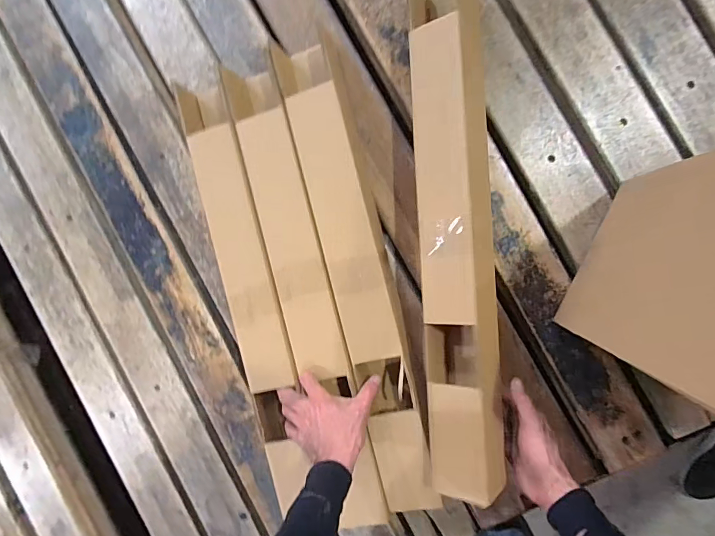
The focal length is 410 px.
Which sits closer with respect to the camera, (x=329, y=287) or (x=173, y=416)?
(x=329, y=287)

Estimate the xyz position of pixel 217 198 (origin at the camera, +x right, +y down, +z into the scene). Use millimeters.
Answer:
(-194, -96, 571)

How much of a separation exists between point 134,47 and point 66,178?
24.0 centimetres

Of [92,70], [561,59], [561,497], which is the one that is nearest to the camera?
[561,497]

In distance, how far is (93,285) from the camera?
70.1 centimetres

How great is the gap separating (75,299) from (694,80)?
98.3 cm

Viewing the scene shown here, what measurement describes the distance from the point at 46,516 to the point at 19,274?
1.402 ft

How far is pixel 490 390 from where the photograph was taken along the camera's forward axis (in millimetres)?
503

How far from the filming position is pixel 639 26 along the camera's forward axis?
0.549 metres

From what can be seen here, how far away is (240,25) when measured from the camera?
628mm

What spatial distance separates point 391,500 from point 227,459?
0.277 meters

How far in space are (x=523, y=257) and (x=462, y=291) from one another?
148 mm

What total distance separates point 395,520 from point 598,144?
0.630m

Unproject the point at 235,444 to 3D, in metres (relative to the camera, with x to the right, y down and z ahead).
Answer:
(-0.198, 0.287, 0.671)

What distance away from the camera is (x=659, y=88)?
55.1 centimetres

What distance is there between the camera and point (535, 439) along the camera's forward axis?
1.586 ft

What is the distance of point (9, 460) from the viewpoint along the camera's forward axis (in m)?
0.741

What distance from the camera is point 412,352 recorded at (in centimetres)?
60.3

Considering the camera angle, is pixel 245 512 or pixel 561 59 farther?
pixel 245 512

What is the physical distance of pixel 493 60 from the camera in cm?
57.8

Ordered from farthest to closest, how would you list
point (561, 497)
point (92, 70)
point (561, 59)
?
1. point (92, 70)
2. point (561, 59)
3. point (561, 497)

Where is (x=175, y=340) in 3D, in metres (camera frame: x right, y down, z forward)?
(-0.297, 0.118, 0.675)

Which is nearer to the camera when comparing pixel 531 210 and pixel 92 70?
pixel 531 210
